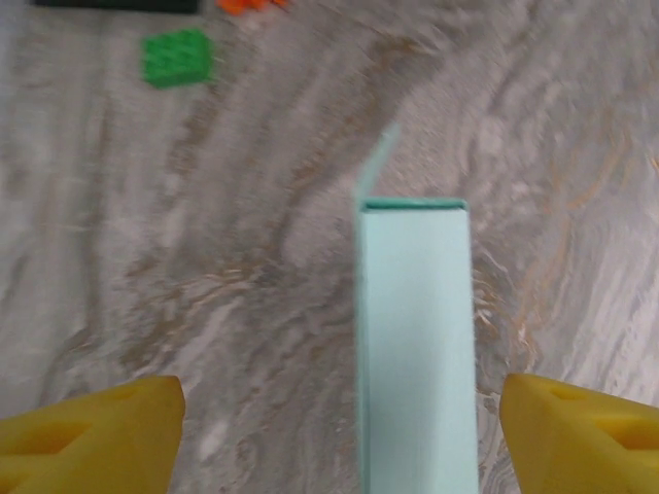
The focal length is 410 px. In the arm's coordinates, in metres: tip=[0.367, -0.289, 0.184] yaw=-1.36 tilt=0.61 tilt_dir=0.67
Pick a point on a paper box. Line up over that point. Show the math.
Paper box: pixel (415, 340)
Where the gripper would land: (389, 356)
Offset right in the image: about 0.009 m
Offset up in the image: about 0.006 m
Image right, in the arm's axes = (cos(yaw), sin(yaw)) = (cos(-1.36), sin(-1.36)) = (0.209, -0.978)
Image up, in the arm's axes = (-sin(yaw), cos(yaw)) = (0.978, 0.209)
Move = offset right * image right + offset up * image up = 0.009 * (0.209, -0.978) + 0.006 * (0.978, 0.209) = (0.008, -0.008) m
Goal = tip + move = (0.367, -0.289) + (0.008, -0.008) = (0.375, -0.297) m
Length of the move = sqrt(0.008^2 + (-0.008)^2) = 0.011 m
Lined up to begin with (within 0.02 m)? 0.011 < 0.02, so yes
